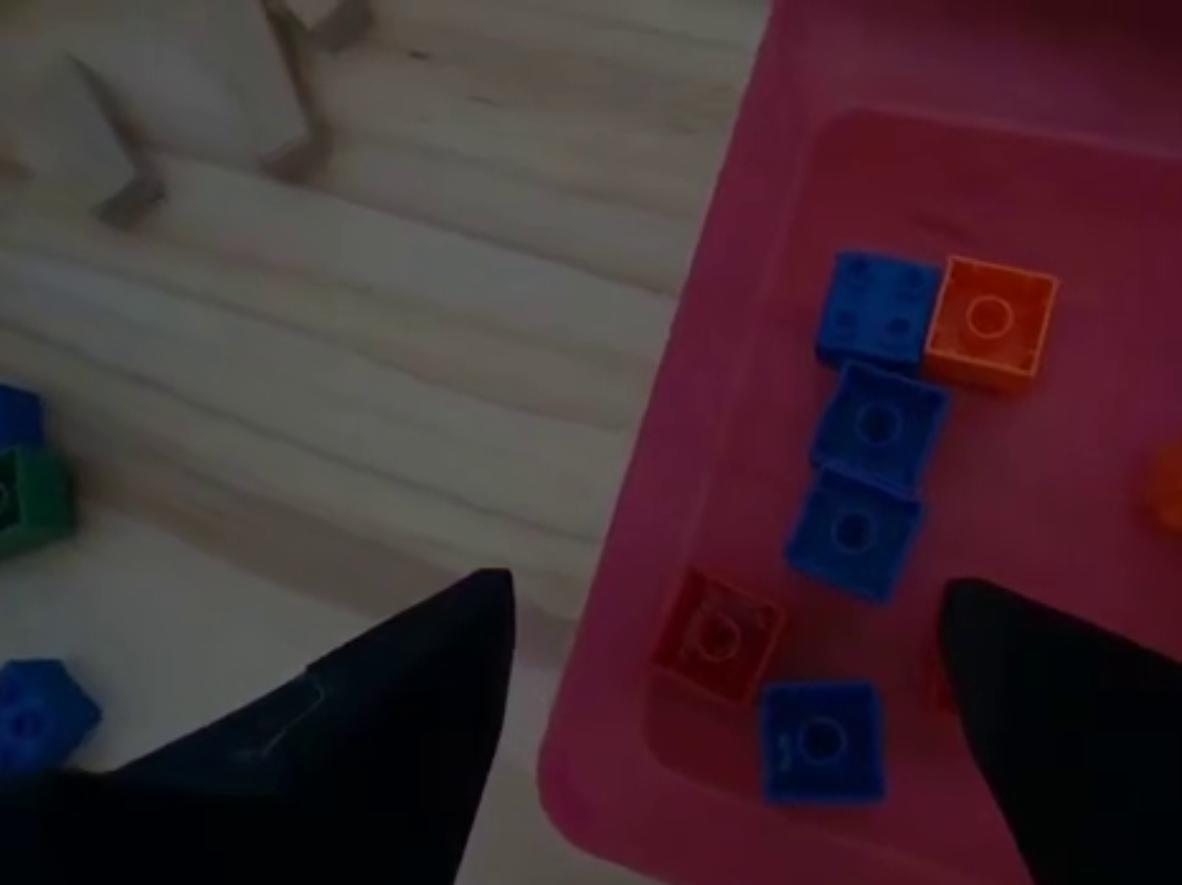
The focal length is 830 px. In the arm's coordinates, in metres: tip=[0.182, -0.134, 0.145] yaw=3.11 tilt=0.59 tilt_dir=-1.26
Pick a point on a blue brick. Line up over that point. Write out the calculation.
Blue brick: at (818, 713)
Spot straight below the gripper: (804, 611)
Error right in the picture ~ 0.004 m
Error up in the picture ~ -0.029 m
Picture right, in the arm's axes = (cos(yaw), sin(yaw)) = (cos(3.11), sin(3.11)) = (-1.000, 0.032)
Picture up, in the arm's axes = (-sin(yaw), cos(yaw)) = (-0.032, -1.000)
Move = error right * picture right + error up * picture up = 0.004 * (-1.000, 0.032) + (-0.029) * (-0.032, -1.000) = (-0.003, 0.029) m
New position = tip + move = (0.182, -0.134) + (-0.003, 0.029) = (0.179, -0.105) m
Length of the move = sqrt((-0.003)**2 + 0.029**2) = 0.029 m
Lined up already (within 0.02 m)? 0.029 >= 0.02, so no
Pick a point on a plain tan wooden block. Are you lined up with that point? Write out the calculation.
Plain tan wooden block: at (90, 168)
Spot straight below the gripper: (804, 611)
Error right in the picture ~ -0.281 m
Error up in the picture ~ 0.176 m
Picture right, in the arm's axes = (cos(yaw), sin(yaw)) = (cos(3.11), sin(3.11)) = (-1.000, 0.032)
Picture up, in the arm's axes = (-sin(yaw), cos(yaw)) = (-0.032, -1.000)
Move = error right * picture right + error up * picture up = -0.281 * (-1.000, 0.032) + 0.176 * (-0.032, -1.000) = (0.275, -0.185) m
New position = tip + move = (0.182, -0.134) + (0.275, -0.185) = (0.457, -0.319) m
Length of the move = sqrt(0.275**2 + (-0.185)**2) = 0.331 m
Lined up (within 0.02 m)? 0.331 >= 0.02, so no
